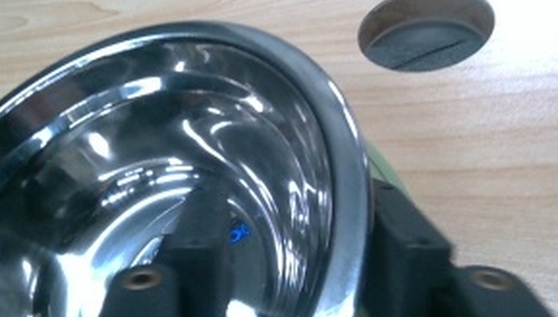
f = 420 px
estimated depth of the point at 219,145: 144 mm
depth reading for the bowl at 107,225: 156 mm
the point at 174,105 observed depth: 150 mm
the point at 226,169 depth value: 143 mm
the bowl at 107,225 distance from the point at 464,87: 139 mm
